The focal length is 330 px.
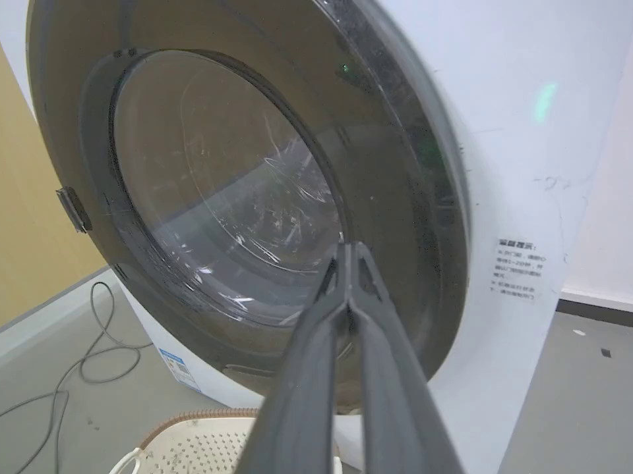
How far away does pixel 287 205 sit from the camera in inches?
13.55

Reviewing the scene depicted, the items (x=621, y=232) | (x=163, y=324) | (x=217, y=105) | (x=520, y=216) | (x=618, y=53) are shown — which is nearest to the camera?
(x=618, y=53)

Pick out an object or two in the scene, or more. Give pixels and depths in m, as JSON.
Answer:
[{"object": "door", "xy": [396, 165], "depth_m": 0.181}]

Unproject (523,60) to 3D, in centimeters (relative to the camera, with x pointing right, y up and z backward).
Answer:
(10.9, 9.3, -15.8)

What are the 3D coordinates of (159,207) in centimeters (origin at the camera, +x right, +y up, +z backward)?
(-20.1, 3.8, -42.9)

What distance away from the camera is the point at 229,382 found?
1.894ft

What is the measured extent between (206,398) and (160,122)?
0.593 m

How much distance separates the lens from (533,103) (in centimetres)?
16.4

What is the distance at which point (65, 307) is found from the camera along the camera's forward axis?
102.4 cm

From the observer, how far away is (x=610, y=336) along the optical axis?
0.655 m

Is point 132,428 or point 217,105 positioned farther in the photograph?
point 132,428

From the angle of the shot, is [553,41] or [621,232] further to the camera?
[621,232]

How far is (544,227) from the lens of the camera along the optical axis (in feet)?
0.634

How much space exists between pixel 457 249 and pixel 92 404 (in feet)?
2.915

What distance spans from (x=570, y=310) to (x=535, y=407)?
0.971 ft

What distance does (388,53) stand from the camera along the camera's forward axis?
0.158 metres

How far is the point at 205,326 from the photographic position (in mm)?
442

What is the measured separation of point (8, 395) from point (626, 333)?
57.59 inches
